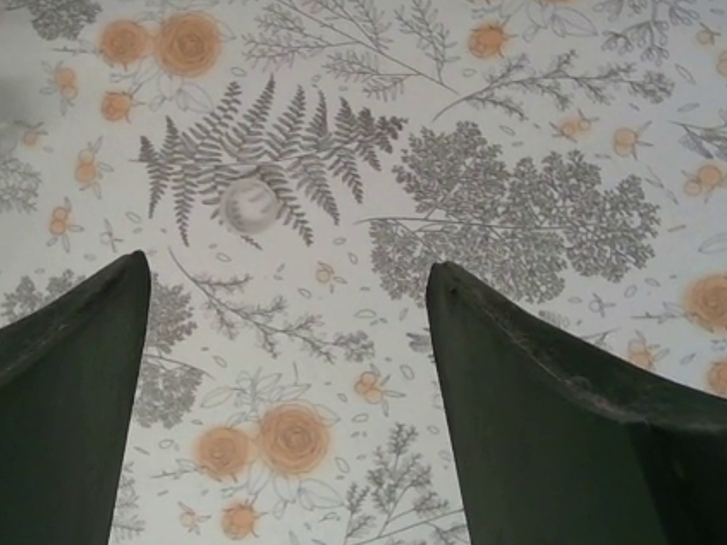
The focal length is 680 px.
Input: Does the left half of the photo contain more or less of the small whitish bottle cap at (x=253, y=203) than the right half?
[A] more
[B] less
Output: A
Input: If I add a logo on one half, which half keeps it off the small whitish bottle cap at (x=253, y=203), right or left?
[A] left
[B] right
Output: B
